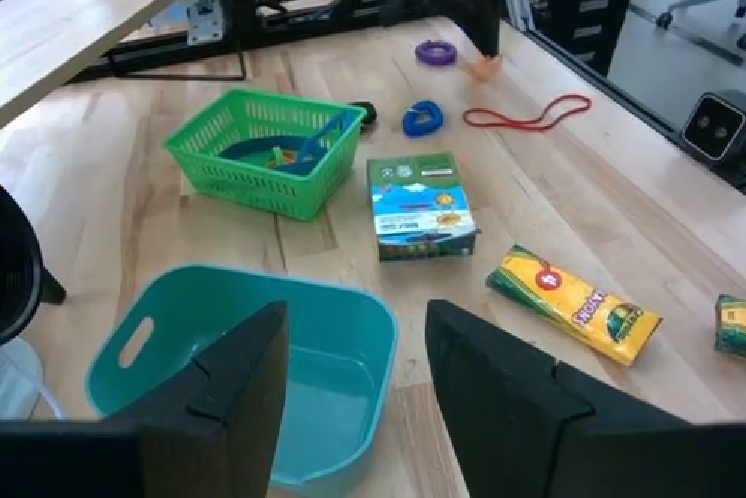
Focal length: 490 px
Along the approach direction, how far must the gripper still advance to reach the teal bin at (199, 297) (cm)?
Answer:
About 18.0cm, forward only.
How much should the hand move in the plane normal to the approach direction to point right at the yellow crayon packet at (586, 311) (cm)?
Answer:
Move 15.3cm to the right and 8.9cm down.
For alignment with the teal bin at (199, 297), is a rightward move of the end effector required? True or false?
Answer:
False.
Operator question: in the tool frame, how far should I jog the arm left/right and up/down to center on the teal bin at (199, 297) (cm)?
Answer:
The gripper should go 8.5cm to the left and 8.9cm down.
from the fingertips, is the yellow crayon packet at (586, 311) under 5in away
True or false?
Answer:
False.
